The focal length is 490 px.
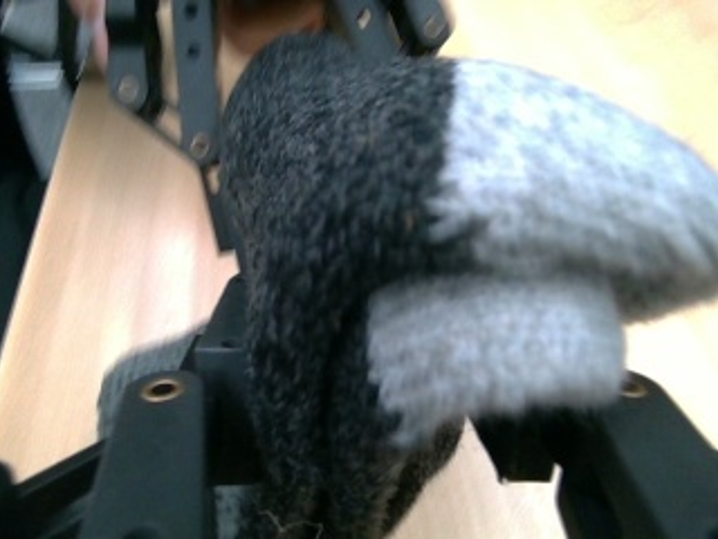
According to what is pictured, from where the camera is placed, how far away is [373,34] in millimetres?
133

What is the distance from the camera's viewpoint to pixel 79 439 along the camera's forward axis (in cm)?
18.6

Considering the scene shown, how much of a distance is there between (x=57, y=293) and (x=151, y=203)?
2.48 inches

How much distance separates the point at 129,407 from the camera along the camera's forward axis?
65 mm

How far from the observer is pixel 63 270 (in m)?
0.223

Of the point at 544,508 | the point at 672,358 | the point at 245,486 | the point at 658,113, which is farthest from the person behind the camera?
the point at 658,113

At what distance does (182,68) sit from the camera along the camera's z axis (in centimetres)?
12.0

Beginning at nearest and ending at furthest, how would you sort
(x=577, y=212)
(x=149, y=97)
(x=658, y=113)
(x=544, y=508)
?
(x=577, y=212), (x=149, y=97), (x=544, y=508), (x=658, y=113)

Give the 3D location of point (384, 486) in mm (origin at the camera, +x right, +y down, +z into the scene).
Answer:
(3, 30, 67)

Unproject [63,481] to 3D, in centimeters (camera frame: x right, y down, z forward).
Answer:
(-4.0, 2.9, 6.2)

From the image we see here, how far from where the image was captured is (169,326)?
0.213m

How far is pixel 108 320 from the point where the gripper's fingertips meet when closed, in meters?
0.152

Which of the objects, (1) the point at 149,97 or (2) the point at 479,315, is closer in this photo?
(2) the point at 479,315

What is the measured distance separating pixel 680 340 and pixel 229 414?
0.733ft

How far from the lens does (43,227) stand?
234mm

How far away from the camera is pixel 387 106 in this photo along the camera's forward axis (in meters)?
0.060

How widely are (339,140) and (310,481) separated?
49mm

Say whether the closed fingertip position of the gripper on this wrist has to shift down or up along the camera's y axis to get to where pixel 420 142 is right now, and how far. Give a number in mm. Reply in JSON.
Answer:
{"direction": "up", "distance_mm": 21}

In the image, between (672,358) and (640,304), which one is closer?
(640,304)

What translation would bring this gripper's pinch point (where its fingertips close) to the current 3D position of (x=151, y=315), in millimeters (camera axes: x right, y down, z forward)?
(-95, 14, 102)

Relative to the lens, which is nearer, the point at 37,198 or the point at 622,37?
the point at 37,198

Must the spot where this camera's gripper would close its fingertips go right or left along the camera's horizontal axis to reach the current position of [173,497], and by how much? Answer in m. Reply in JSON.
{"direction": "left", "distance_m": 0.021}

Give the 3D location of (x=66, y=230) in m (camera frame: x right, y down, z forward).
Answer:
(-0.147, -0.020, 0.234)

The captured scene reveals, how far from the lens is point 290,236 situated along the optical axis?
2.27 inches

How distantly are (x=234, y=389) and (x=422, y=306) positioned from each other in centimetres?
3.5

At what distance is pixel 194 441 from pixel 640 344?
0.722 feet

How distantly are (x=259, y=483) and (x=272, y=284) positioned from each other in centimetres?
3.7
